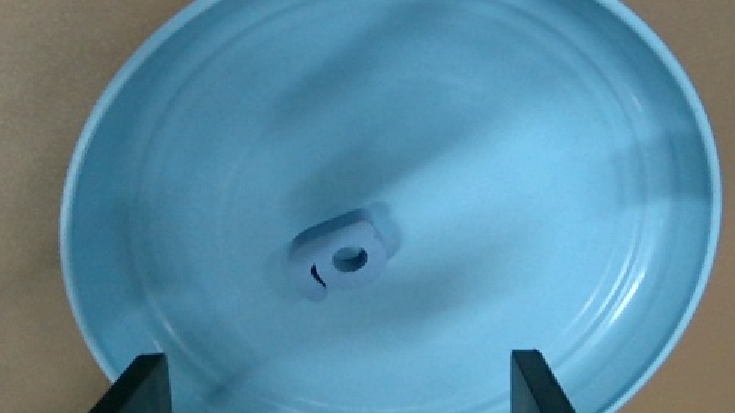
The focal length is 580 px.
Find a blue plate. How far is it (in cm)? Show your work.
Pixel: (455, 90)
Endpoints: (62, 216), (719, 216)
Apparent span = 719 - 62 = 657 px
Actual span ≈ 19.1 cm
Depth = focal length · actual span / apparent span = 580 · 19.1 / 657 = 16.9 cm
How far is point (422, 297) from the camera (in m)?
0.204
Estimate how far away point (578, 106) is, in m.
0.178
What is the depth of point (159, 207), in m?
0.180
